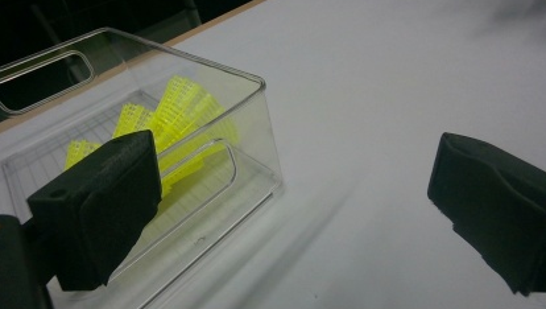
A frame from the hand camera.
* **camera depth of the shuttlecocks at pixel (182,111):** 18 cm
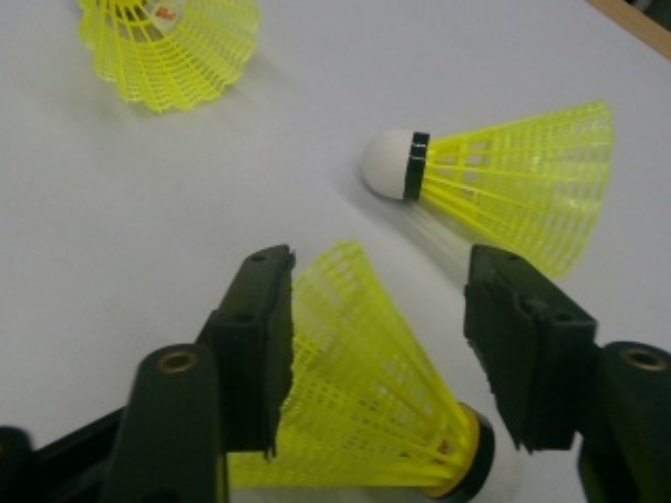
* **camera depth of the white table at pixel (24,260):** 14 cm
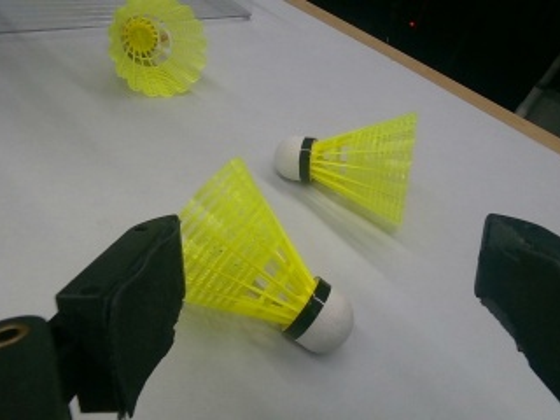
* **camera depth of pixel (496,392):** 16 cm
